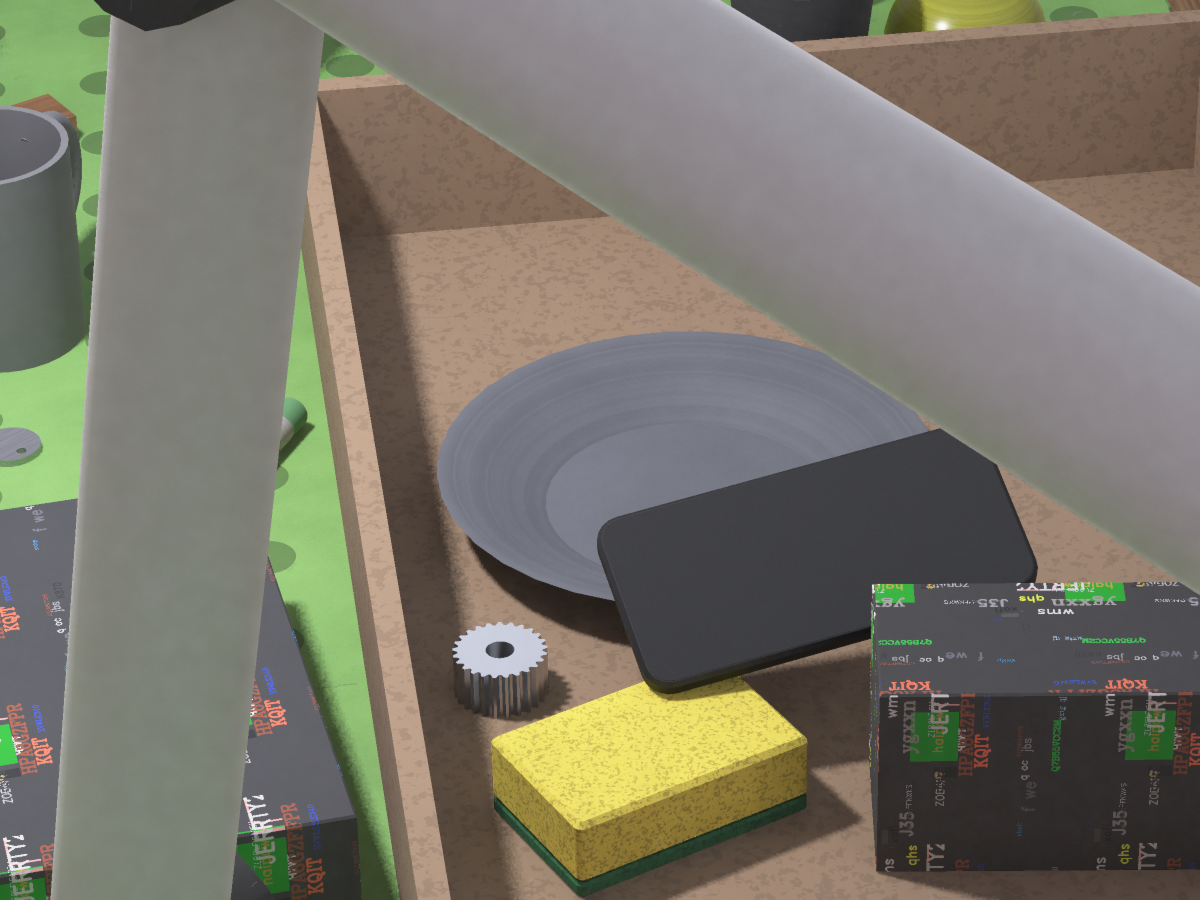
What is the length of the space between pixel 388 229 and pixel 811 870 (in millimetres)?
467

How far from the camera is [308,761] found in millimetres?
1485

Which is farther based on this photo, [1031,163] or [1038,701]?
[1031,163]

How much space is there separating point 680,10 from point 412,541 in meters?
0.772

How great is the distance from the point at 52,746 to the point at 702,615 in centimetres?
23.5

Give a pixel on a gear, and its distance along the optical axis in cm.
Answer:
(500, 670), 159.1 cm

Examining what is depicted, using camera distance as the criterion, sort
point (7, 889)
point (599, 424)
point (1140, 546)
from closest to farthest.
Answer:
point (1140, 546) → point (7, 889) → point (599, 424)

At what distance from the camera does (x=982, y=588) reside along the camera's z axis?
1528 millimetres

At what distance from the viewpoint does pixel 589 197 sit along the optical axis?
0.951 metres

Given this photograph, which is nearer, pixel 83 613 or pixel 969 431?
pixel 969 431

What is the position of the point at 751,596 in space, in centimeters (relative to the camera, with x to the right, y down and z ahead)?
(5.4, 5.2, 156.5)

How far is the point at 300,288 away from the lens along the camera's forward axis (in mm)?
1858

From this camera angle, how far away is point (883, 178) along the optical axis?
89.8 cm

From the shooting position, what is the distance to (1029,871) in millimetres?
1518

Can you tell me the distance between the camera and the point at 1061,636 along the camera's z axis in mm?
1503

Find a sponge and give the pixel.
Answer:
(647, 778)

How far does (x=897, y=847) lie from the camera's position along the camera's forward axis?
151.2cm

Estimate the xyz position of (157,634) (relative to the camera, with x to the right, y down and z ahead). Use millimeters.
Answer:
(-116, 48, 1155)

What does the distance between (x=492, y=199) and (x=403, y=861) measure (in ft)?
1.589
